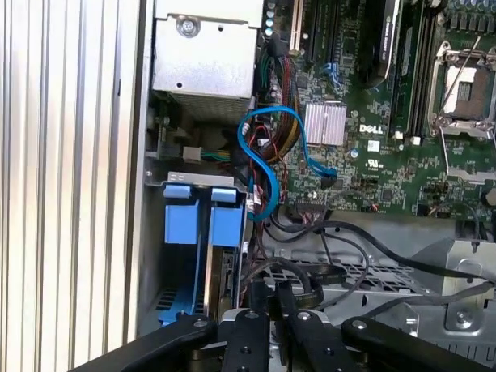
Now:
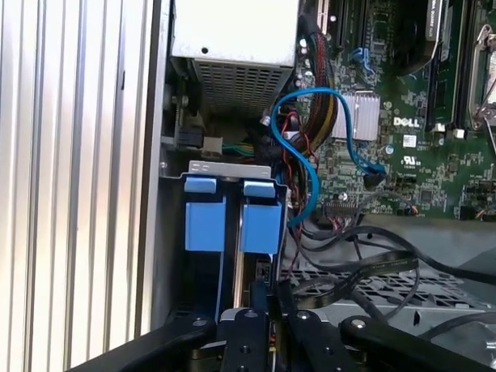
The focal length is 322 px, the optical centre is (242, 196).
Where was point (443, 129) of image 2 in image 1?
[401, 136]
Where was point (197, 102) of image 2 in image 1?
[179, 117]
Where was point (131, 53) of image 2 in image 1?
[126, 64]
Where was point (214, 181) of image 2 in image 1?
[188, 188]
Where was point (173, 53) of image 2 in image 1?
[154, 87]
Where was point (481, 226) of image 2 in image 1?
[437, 222]
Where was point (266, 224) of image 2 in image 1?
[229, 223]
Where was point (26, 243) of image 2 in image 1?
[35, 232]
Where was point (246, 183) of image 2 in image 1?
[213, 190]
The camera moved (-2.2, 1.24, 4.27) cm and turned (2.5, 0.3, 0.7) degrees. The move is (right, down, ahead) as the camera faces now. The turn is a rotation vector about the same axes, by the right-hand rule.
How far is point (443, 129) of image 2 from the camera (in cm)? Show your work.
Match in image 1: (401, 136)
Lens distortion: small
Corrected for the turn = (401, 136) rotated by (-2.5, -0.3, -0.7) degrees = (397, 149)
Disparity in x = 397 − 443 = -46 px
Pixels from centre = 397 − 242 = 155 px
Depth = (focal length × move right − pixels from centre × move ahead) / disparity = (322 × (-2.2) − 155 × 4.27) / (-46) = (-708.4 − 661.85) / (-46) = -1370.25 / (-46) = 29.8 cm
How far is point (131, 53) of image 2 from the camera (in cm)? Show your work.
Match in image 1: (126, 64)
Lens distortion: small
Corrected for the turn = (126, 64) rotated by (-2.5, -0.3, -0.7) degrees = (125, 81)
Disparity in y = 81 − 53 = 28 px
Pixels from centre = 81 − 196 = -115 px
Depth = (focal length × move down − pixels from centre × move ahead) / disparity = (322 × 1.24 − (-115) × 4.27) / 28 = (399.28 − (-491.05)) / 28 = 890.33 / 28 = 31.8 cm
